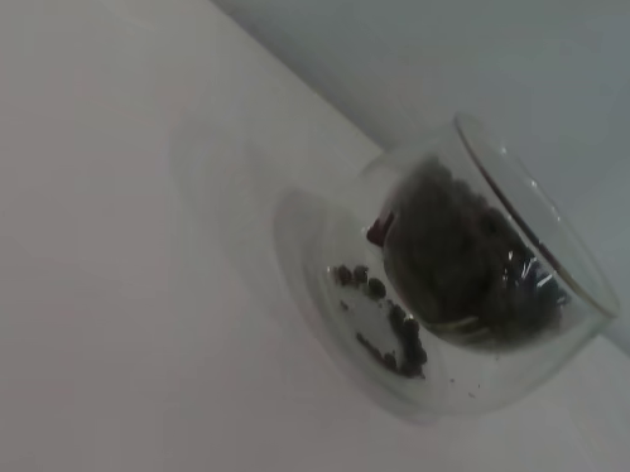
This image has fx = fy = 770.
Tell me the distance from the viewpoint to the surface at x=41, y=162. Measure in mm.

Depth: 197 mm.

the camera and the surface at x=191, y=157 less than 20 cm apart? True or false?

false

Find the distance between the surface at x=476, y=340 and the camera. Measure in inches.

Roughly 10.1 in.

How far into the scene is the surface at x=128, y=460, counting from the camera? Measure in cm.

Somewhere near 15.7 cm.

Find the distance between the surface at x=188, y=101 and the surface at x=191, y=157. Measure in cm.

The distance is about 3.6 cm.

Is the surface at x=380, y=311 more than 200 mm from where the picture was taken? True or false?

true

